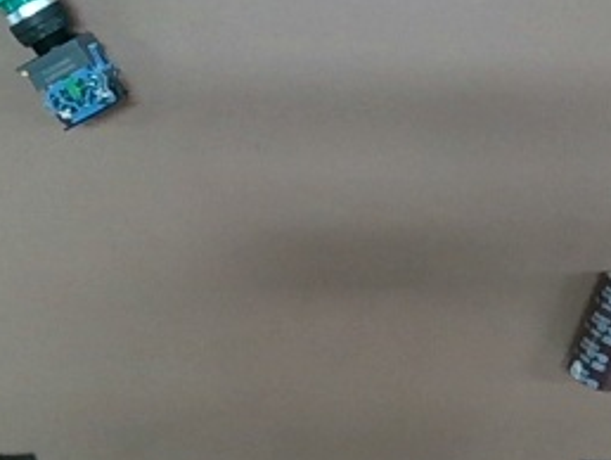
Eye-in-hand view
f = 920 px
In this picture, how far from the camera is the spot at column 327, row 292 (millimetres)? Roughly 533 mm from the viewpoint.
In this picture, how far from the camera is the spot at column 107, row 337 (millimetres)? Roughly 549 mm from the viewpoint.
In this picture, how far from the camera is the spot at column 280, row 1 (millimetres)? Roughly 485 mm from the viewpoint.
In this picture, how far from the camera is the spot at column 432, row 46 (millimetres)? Roughly 488 mm from the viewpoint.
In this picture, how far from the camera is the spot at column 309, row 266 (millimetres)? Roughly 529 mm from the viewpoint.
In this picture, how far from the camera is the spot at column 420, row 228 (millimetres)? Roughly 519 mm from the viewpoint.
